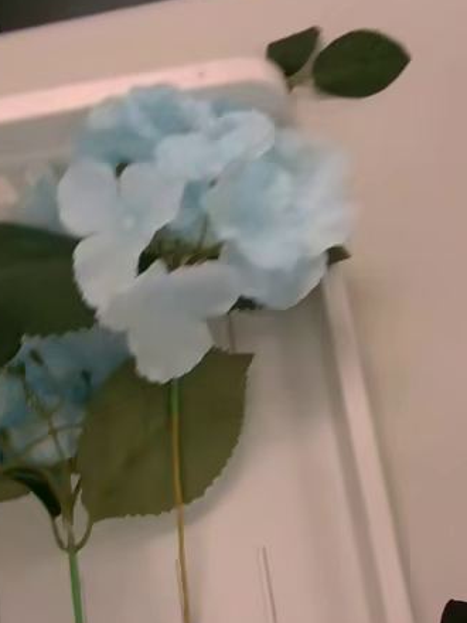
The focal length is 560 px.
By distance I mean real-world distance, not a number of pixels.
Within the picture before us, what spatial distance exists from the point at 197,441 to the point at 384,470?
0.385ft

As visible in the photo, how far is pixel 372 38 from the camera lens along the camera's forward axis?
0.399 m

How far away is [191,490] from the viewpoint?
0.978 ft

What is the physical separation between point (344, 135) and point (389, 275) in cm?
10.7

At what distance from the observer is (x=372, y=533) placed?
291mm

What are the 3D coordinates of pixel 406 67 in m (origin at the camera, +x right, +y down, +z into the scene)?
(0.123, -0.175, 0.413)

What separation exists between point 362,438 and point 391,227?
14.9 centimetres

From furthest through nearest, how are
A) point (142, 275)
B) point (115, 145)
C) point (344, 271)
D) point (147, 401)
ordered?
point (344, 271), point (147, 401), point (115, 145), point (142, 275)

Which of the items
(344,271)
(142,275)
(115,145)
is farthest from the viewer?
(344,271)

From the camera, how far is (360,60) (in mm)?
401

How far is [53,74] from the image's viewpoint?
419 mm

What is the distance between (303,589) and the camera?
305 mm

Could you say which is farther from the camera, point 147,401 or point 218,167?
point 147,401

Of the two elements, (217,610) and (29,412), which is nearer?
(29,412)

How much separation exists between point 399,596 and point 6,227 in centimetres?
26.5

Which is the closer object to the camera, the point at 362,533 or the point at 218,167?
the point at 218,167

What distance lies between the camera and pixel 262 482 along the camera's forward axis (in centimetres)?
32.3

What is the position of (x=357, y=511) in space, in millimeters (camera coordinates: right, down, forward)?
(70, 114, 311)

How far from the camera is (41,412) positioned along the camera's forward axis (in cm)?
25.8

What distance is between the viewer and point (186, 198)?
0.748ft

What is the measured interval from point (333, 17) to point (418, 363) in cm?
26.5

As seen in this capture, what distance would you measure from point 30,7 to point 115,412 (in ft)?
4.597

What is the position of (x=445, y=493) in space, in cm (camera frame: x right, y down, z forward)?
(12.5, 10.8, 32.8)
